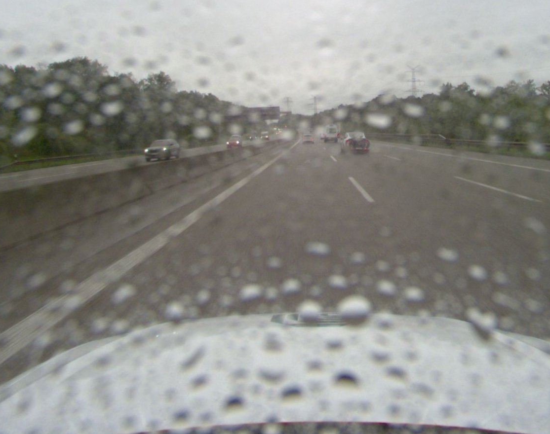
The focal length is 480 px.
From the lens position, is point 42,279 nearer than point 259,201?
Yes

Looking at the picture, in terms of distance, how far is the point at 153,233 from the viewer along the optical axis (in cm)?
779

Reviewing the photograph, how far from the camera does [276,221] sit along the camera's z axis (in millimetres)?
8479

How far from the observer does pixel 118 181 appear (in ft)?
37.8

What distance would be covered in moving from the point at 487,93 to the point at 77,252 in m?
58.9

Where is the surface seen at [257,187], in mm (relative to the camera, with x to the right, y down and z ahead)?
(-440, -874, 13918)

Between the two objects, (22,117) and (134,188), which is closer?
(134,188)

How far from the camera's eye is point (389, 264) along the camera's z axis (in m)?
5.70

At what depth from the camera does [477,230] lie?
24.0ft

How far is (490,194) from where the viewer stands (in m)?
11.2

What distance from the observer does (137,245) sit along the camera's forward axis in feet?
22.8

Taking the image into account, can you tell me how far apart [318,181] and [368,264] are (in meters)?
9.60

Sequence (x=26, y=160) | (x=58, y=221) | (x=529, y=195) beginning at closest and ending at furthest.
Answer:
(x=58, y=221) < (x=529, y=195) < (x=26, y=160)

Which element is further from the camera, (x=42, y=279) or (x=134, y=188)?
(x=134, y=188)

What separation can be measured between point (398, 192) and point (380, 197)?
4.04 ft

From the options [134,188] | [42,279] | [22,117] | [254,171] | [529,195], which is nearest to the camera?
[42,279]

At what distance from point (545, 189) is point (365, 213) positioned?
5.86m

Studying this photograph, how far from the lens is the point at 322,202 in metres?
10.6

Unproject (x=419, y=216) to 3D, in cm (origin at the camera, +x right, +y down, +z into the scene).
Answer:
(262, -3, 854)

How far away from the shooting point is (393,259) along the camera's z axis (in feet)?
19.0

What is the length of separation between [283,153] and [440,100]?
102ft

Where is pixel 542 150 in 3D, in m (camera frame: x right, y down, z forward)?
(16.57, -4.01, 28.27)

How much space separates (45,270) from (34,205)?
2637 mm
